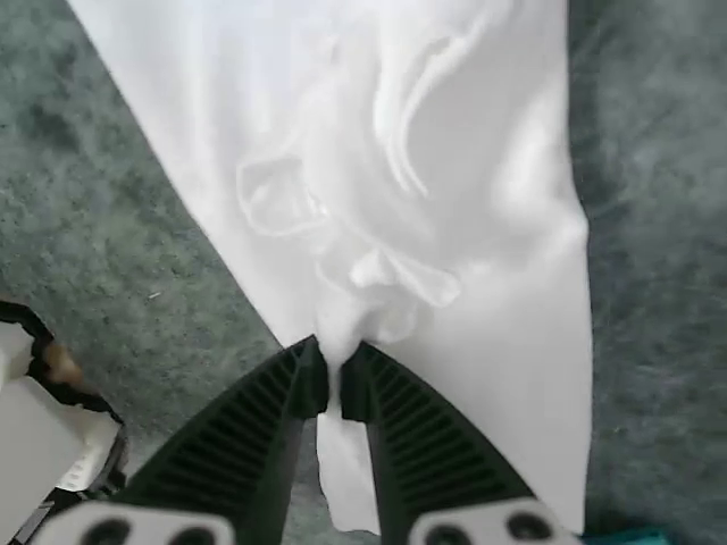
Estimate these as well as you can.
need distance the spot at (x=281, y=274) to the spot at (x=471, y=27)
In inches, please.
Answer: 3.3 in
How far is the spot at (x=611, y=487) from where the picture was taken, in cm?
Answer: 18.6 cm
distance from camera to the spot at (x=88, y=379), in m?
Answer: 0.227 m
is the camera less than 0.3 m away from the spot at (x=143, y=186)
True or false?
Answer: true
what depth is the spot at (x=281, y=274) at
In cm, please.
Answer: 15.4 cm
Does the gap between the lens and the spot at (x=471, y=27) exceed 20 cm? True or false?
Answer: false
